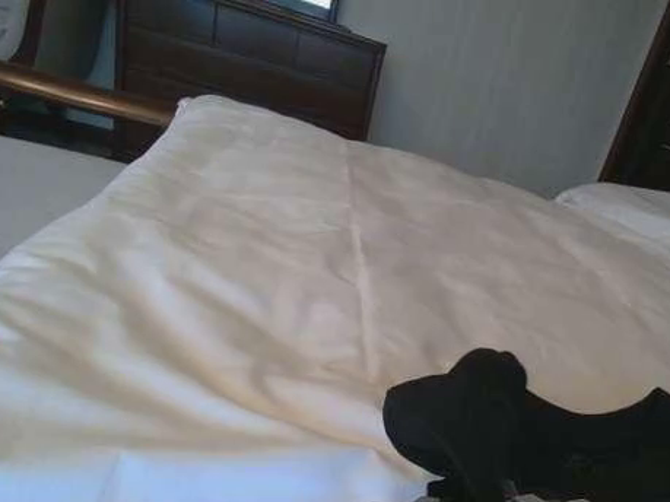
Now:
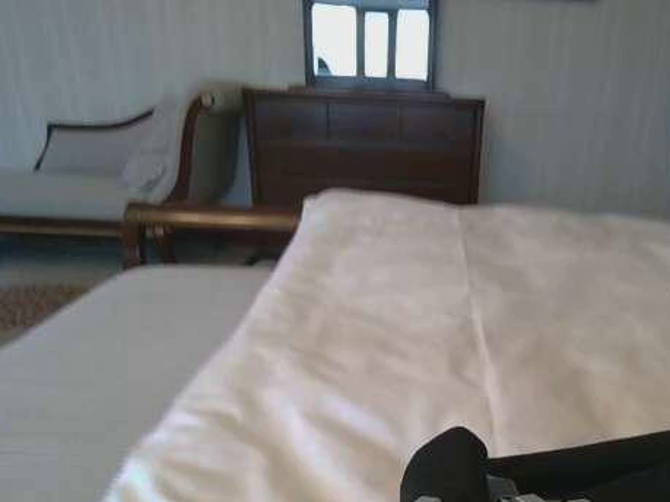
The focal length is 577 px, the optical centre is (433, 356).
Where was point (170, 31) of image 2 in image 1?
out of view
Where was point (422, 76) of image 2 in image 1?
[325, 4]
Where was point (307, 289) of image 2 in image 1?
[178, 175]
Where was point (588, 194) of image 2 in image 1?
[472, 166]
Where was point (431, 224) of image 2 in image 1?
[318, 145]
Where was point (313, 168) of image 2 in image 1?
[191, 73]
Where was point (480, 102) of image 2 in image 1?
[382, 46]
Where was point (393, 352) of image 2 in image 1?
[268, 242]
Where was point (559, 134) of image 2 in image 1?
[454, 100]
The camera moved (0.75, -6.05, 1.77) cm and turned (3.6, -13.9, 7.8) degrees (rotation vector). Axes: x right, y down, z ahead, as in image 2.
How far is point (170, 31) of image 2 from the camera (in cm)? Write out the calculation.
Match in image 1: out of view, so can't triangulate
Estimated depth: about 296.2 cm
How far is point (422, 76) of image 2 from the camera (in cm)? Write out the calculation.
Match in image 1: (325, 4)
Lens distortion: small
Without the rotation = (325, 4) rotated by (-3.6, 13.9, -7.8) degrees = (426, 67)
Disparity in y = 67 - 76 = -9 px, too small to triangulate
Estimated depth: about 308.1 cm
